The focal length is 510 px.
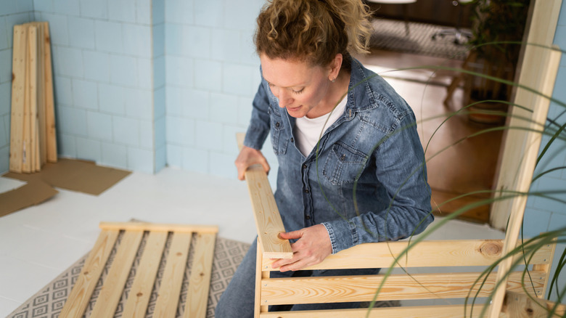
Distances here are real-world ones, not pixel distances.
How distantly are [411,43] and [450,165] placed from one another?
3.77m

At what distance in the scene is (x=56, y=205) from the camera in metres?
2.91

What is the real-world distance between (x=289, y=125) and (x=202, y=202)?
1588mm

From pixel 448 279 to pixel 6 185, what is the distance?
2.75 meters

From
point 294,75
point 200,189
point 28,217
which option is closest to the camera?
point 294,75

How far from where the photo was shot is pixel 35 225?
8.84ft

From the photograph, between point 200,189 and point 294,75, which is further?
point 200,189

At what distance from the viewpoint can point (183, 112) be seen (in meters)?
3.34

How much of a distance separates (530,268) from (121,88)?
2548mm

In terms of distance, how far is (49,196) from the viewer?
9.70 ft

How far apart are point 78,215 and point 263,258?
1993 millimetres

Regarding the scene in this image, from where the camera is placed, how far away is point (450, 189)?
11.4ft

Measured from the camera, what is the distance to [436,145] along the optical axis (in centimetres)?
421

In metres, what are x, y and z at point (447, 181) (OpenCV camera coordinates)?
(1.16, 0.16, 3.59)

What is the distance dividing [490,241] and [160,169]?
102 inches

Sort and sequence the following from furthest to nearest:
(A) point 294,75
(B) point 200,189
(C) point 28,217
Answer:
(B) point 200,189 > (C) point 28,217 > (A) point 294,75

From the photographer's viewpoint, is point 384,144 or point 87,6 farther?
point 87,6

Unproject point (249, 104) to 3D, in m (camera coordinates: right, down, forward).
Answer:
(-0.21, -0.34, 3.17)

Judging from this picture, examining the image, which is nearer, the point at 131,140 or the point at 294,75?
the point at 294,75

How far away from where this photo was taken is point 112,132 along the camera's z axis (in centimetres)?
339

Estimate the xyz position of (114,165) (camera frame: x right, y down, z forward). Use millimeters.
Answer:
(-1150, 42, 3453)

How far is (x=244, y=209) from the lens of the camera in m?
3.06

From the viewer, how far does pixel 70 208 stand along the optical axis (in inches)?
114
